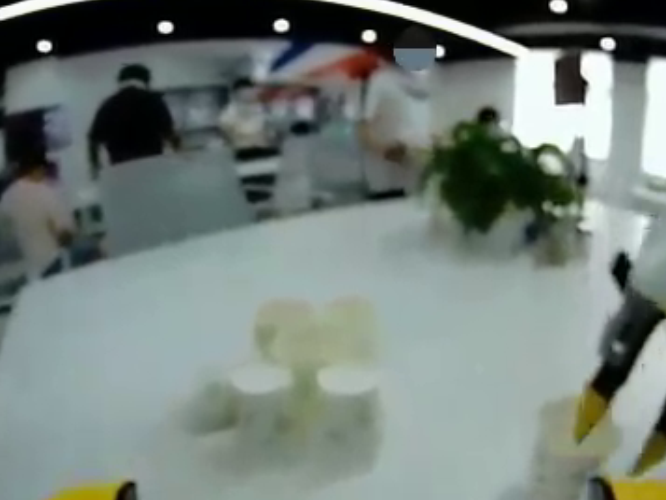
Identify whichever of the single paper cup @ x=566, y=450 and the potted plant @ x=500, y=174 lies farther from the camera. It would be the potted plant.
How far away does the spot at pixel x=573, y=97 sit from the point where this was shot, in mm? 1857 millimeters or so.
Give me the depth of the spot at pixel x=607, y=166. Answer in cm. The camera is 443.7 centimeters from the spot at pixel x=607, y=166.
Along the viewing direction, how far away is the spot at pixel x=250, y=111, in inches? It's 183.7 inches away.
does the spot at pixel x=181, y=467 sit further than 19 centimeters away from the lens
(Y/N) Y
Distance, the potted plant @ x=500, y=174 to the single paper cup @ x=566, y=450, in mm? My estimate is 656 millimeters.
